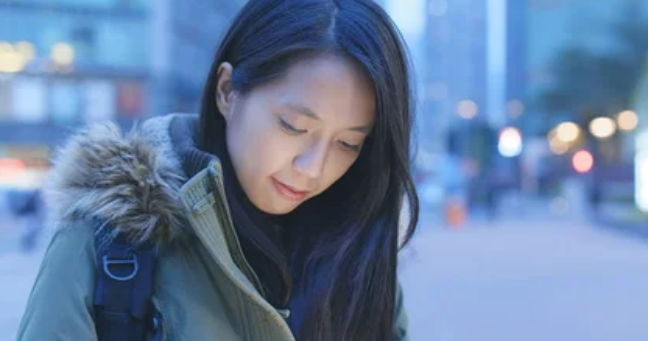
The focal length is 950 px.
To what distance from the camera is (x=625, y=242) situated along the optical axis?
68.0ft

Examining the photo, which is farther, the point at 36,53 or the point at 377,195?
the point at 36,53

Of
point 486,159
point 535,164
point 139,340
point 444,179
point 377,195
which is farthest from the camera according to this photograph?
point 535,164

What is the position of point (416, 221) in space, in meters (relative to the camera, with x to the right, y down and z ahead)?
(0.20, 0.11, 2.01)

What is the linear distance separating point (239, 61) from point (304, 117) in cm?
19

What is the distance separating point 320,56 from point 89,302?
1.90ft

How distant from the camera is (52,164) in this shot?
184 centimetres

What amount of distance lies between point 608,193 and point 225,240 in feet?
143

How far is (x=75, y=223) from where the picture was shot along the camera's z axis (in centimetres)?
158

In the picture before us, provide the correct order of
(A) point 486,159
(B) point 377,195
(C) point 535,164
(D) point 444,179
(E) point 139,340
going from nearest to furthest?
1. (E) point 139,340
2. (B) point 377,195
3. (D) point 444,179
4. (A) point 486,159
5. (C) point 535,164

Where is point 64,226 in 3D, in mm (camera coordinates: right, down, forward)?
(-434, 94, 1584)

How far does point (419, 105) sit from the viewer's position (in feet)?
6.61

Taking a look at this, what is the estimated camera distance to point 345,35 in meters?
1.69

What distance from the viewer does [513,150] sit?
37.4 meters

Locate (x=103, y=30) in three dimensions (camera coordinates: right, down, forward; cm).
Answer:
(-1056, -671, 4566)

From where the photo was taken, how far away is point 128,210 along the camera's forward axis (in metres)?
1.58

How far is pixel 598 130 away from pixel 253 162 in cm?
4250

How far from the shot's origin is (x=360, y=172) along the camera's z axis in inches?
76.4

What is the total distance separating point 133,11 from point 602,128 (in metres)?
22.6

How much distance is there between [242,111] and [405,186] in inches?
15.4

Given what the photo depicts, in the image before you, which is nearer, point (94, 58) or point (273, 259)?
point (273, 259)

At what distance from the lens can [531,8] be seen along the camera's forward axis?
6336 cm

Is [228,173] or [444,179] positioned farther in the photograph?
[444,179]
